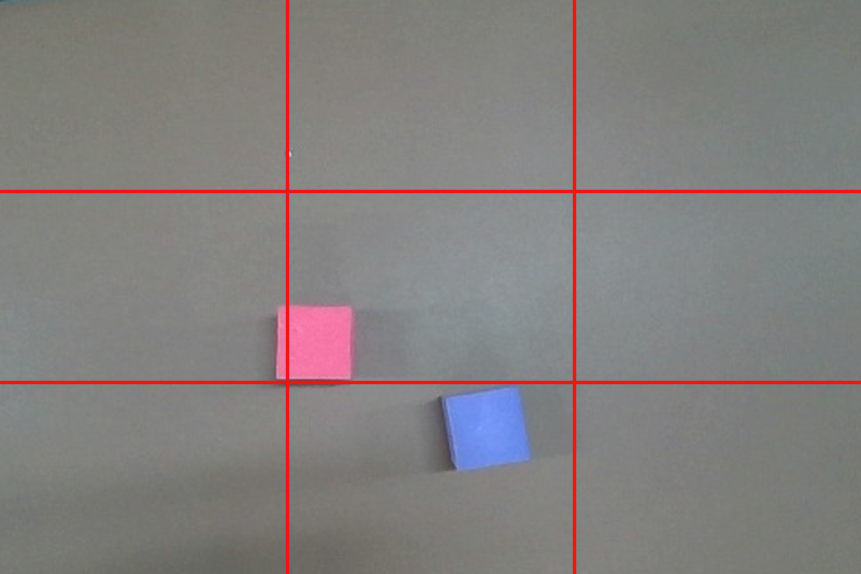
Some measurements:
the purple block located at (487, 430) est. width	6.0 centimeters.
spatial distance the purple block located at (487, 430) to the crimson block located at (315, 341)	15.5 centimeters.
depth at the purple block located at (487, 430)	55.8 centimeters.
